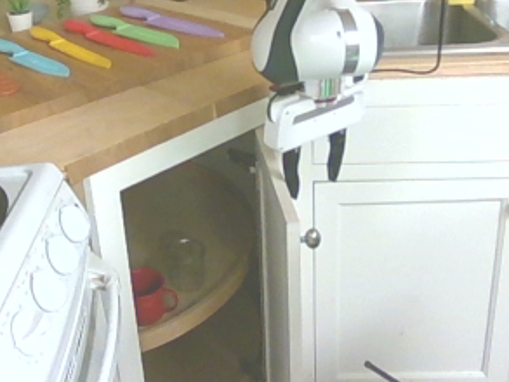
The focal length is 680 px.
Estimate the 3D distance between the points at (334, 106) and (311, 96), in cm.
5.9
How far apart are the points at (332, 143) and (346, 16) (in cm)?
28.4
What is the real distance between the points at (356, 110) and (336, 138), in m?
0.057
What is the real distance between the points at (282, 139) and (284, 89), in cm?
7.7
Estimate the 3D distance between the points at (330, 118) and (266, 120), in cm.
11.8
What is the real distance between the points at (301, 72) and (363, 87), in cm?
23.0
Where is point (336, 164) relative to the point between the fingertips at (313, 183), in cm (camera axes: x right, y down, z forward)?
3.8, -3.1, 0.4
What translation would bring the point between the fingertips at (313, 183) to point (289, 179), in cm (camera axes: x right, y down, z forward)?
-4.5, -1.0, -3.2
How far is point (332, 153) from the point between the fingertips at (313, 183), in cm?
5.9
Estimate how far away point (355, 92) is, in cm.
110.5
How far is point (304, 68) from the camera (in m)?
0.909
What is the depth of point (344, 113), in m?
1.103
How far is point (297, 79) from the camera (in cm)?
92.6
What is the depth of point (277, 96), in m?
1.022
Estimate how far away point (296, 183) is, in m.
1.092
